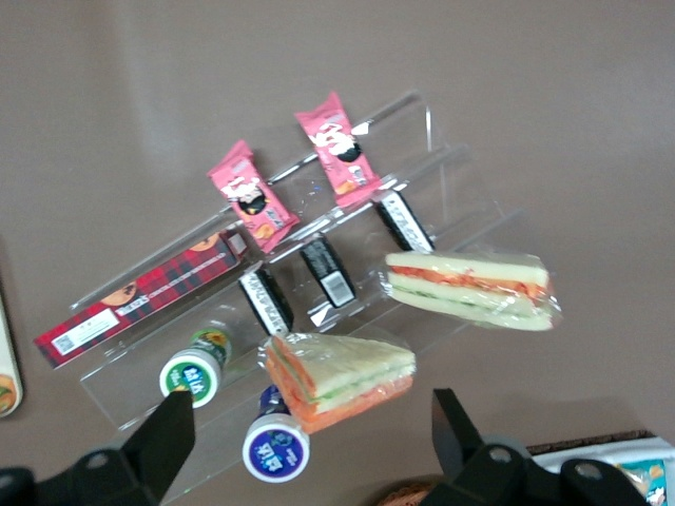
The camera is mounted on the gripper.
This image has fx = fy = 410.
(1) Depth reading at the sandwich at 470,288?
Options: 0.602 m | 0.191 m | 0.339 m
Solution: 0.339 m
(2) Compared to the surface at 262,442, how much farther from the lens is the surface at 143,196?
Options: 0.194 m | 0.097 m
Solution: 0.194 m
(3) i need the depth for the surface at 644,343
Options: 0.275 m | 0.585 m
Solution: 0.585 m
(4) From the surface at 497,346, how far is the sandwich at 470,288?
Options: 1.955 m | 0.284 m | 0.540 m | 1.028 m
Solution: 0.284 m
